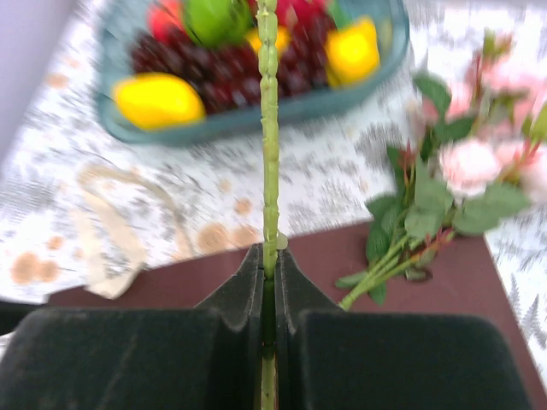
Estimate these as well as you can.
Looking through the camera, the spot at (471, 26) is about 413 millimeters away.
The spot at (120, 125) is at a depth of 389 millimeters.
From where the picture was taken, the spot at (138, 96) is about 376 millimeters away.
The segment joining the spot at (120, 125) and the spot at (480, 260) has a length of 420 millimeters.
Measured from the camera, the spot at (533, 56) is 382 millimeters away.
The distance from the camera to the spot at (480, 260) is 338 millimeters.
The spot at (207, 83) lies at roughly 380 millimeters from the camera.
As the crow flies, the spot at (356, 226) to the spot at (207, 83) is 234 millimeters.
